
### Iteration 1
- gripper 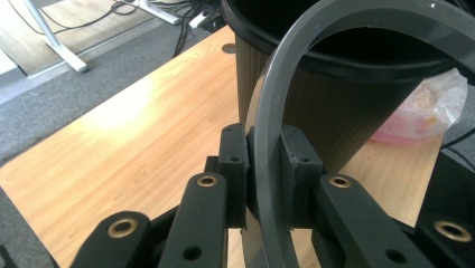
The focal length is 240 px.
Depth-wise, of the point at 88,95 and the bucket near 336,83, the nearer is the bucket near 336,83.
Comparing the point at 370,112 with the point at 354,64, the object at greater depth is the point at 370,112.

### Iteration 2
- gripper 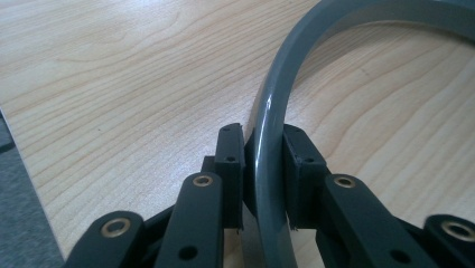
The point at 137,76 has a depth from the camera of 13.7 cm.
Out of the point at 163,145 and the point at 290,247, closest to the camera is the point at 290,247.
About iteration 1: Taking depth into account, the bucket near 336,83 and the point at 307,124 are 6.4 cm apart.

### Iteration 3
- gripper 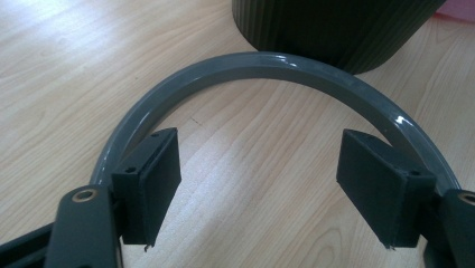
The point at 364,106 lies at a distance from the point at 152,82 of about 19.1 cm.
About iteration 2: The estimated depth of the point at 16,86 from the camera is 12.7 cm.

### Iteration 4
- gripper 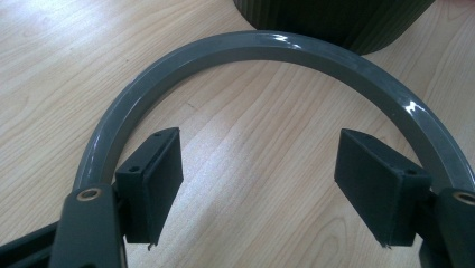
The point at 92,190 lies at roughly 7.1 cm from the camera.
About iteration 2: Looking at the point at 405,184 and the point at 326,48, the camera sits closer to the point at 405,184.
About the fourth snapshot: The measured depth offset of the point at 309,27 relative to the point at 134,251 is 5.4 cm.
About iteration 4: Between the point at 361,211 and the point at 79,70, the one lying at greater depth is the point at 79,70.
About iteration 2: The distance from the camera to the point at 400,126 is 13.9 cm.
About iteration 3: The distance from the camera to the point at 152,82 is 22.3 cm.
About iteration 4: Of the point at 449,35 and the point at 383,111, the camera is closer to the point at 383,111.
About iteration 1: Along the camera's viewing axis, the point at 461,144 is 121.0 cm out.
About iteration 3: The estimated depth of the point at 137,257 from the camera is 15.6 cm.
